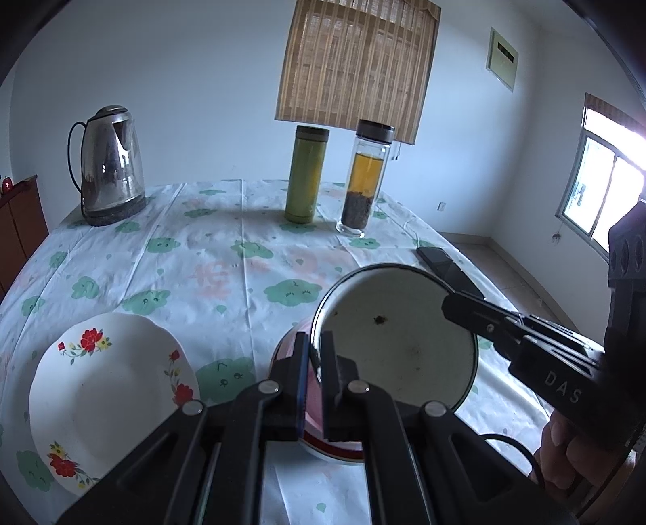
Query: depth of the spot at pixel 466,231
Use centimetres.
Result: It's 255 cm away.
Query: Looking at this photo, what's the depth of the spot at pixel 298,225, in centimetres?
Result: Looks like 46 cm.
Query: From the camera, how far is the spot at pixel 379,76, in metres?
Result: Roughly 1.37 m.
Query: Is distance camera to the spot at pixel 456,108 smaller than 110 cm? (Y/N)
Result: N
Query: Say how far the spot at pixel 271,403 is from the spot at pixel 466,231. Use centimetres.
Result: Estimated: 314 cm.
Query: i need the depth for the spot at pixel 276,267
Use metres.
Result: That's 0.34 m.
